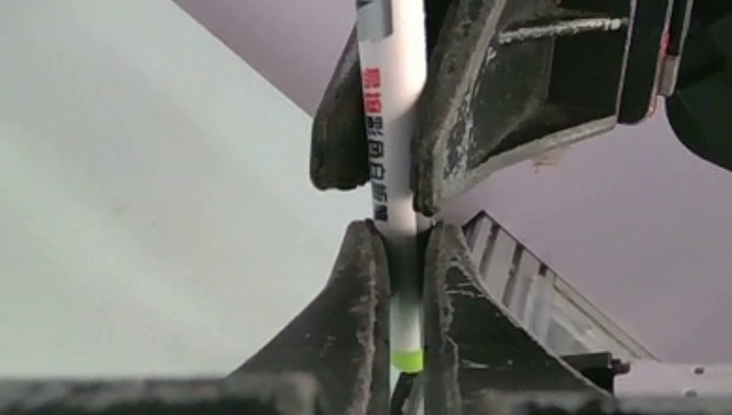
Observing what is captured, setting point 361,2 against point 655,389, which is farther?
point 655,389

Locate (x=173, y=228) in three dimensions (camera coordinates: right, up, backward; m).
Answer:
(-0.118, -0.012, -0.513)

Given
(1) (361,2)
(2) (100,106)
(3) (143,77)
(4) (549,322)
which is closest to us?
(1) (361,2)

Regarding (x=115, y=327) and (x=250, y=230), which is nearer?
(x=115, y=327)

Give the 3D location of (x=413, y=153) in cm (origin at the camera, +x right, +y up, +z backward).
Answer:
(0.7, 0.8, -12.3)

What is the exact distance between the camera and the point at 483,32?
12.7 cm

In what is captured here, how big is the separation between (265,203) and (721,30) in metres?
0.390

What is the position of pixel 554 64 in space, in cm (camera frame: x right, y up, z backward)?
(4.1, 3.1, -17.0)

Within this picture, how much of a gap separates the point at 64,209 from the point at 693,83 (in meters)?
0.360

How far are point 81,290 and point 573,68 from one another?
13.80 inches

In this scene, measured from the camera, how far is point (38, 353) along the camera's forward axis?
41.5cm

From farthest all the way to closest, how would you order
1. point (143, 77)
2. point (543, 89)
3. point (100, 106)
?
point (143, 77) → point (100, 106) → point (543, 89)

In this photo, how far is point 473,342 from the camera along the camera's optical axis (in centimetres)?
9.0

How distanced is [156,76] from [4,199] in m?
0.170

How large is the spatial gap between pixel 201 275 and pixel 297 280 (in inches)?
2.84

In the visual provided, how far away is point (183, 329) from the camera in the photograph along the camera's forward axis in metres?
0.475

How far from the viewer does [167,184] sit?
1.751 ft

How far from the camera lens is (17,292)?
42.8cm

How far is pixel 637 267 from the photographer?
722 mm

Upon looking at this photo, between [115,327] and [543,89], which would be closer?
[543,89]

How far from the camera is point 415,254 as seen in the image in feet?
0.424

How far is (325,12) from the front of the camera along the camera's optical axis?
673 millimetres

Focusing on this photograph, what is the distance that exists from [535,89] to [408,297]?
7.5cm
